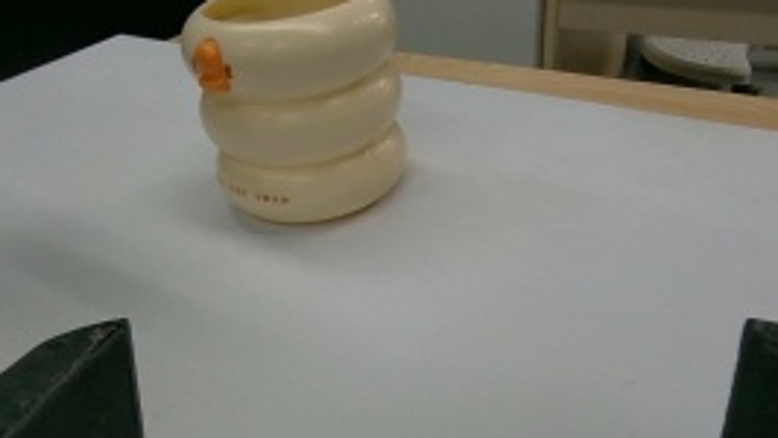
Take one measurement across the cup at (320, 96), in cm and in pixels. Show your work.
Real size: about 9.5 cm
Endpoints: (200, 112), (398, 87)
Size in pixels = sqrt((398 - 200)^2 + (112 - 87)^2) = 200 px
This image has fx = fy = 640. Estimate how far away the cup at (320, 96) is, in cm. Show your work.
Depth = focal length * real size / size in pixels = 640 * 9.5 / 200 = 30.4 cm
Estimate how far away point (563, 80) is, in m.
0.481
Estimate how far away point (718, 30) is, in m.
1.256
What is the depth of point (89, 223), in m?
0.353
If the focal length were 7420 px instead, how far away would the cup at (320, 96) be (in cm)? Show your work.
Depth = focal length * real size / size in pixels = 7420 * 9.5 / 200 = 352.4 cm
